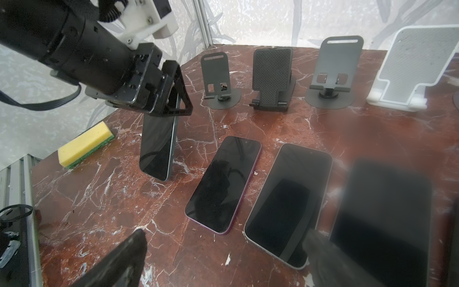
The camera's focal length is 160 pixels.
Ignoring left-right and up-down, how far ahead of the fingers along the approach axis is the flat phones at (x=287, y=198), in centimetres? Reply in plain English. Depth-wise, along the approach, the flat phones at (x=287, y=198) lie in front of the fingers by 9.3 cm.
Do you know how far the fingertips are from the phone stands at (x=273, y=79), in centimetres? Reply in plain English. The Euclidean distance from the gripper fingertips to the phone stands at (x=273, y=79) is 27.8 cm.
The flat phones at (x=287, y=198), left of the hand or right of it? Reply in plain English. To grasp the flat phones at (x=287, y=198), the jaws have to slide right.
